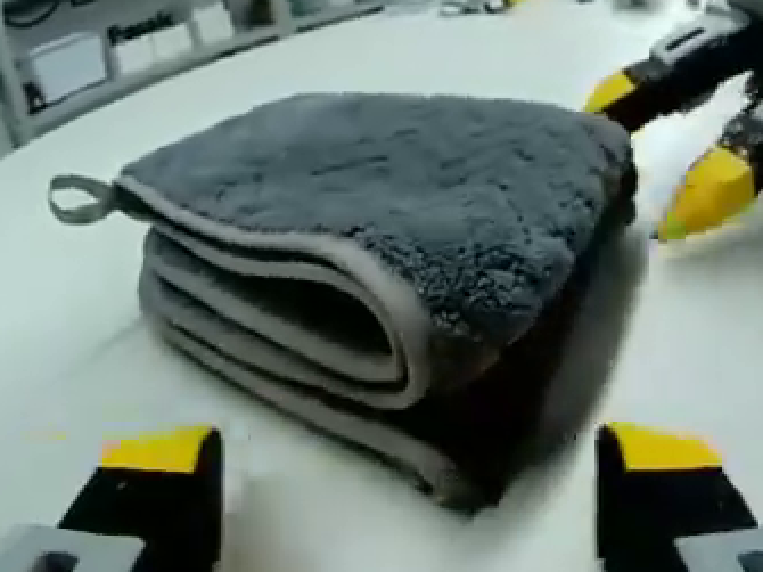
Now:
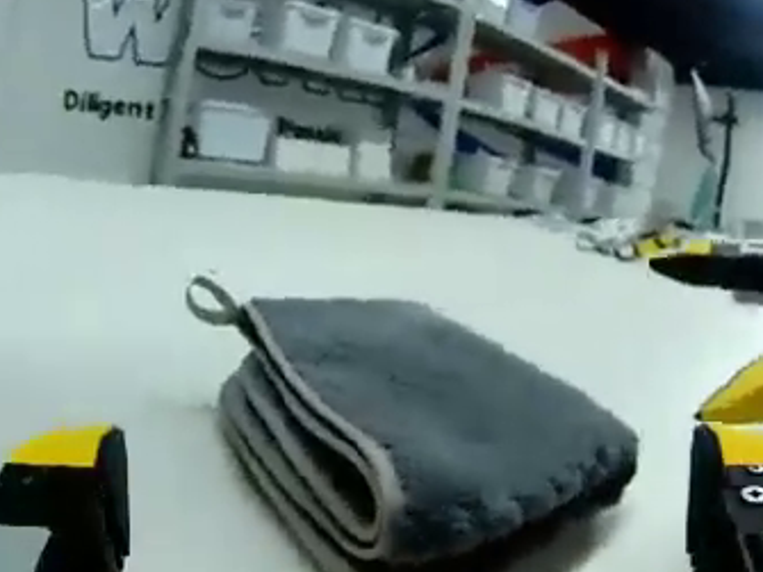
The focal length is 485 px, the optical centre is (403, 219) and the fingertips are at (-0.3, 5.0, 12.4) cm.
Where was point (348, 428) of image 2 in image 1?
[291, 240]
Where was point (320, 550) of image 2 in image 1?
[339, 423]
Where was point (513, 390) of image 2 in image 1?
[459, 125]
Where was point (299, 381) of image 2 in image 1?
[208, 224]
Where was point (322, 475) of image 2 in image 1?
[290, 324]
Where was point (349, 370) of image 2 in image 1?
[264, 186]
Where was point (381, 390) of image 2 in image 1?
[310, 188]
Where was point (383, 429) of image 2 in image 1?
[336, 219]
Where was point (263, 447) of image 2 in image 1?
[209, 330]
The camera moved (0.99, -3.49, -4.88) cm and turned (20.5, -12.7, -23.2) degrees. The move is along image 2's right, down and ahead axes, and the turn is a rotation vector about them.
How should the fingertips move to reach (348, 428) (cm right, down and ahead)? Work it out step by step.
Match in image 1: (291, 240)
Lens distortion: too large to triangulate
Depth by eye ≈ 16.4 cm
Right of the camera ≈ -2.0 cm
Down from the camera ≈ 7.6 cm
From the fingertips = (right, down, depth) - fingertips = (-2.0, 7.6, 16.4) - (-0.3, 5.0, 12.4) = (-1.7, 2.6, 4.0) cm
Is that point where the fingertips would close? no
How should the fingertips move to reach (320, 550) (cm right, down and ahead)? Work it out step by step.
Match in image 1: (339, 423)
Lens distortion: too large to triangulate
Depth by eye ≈ 15.7 cm
Right of the camera ≈ -3.3 cm
Down from the camera ≈ 13.1 cm
From the fingertips = (right, down, depth) - fingertips = (-3.3, 13.1, 15.7) - (-0.3, 5.0, 12.4) = (-3.0, 8.1, 3.3) cm
Is that point where the fingertips would close? no
